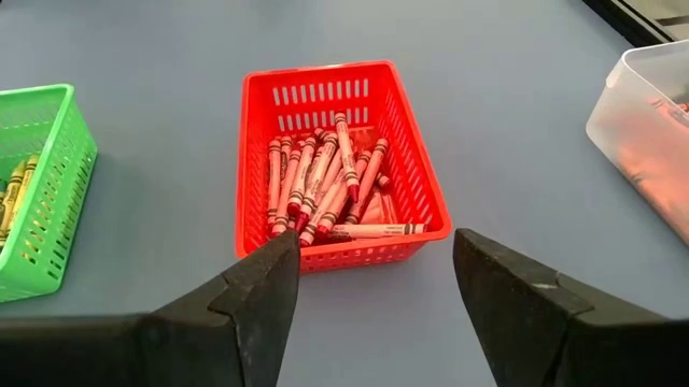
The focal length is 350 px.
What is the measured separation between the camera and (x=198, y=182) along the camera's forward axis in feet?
0.895

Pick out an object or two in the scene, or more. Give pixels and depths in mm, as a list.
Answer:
- red tray [407, 161]: 230 mm

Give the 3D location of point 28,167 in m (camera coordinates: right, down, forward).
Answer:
(-0.240, -0.020, 0.263)

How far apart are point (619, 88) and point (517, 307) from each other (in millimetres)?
278

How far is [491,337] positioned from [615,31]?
45.5 centimetres

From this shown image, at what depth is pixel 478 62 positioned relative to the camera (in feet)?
1.167

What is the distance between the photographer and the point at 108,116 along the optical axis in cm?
31.6

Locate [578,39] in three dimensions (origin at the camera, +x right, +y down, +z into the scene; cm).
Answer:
(25.6, -16.9, 37.6)

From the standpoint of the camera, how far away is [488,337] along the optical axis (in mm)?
85

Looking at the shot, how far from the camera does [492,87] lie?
1.093ft

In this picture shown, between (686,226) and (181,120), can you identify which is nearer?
(686,226)

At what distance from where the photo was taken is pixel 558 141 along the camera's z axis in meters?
0.293

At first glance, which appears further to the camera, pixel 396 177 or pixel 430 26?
pixel 430 26

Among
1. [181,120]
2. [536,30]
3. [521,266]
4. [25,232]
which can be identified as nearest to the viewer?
[521,266]

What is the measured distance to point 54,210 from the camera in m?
0.220

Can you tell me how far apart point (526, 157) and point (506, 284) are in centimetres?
24.2

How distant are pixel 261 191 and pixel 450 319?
14.4cm

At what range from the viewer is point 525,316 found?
0.069 meters
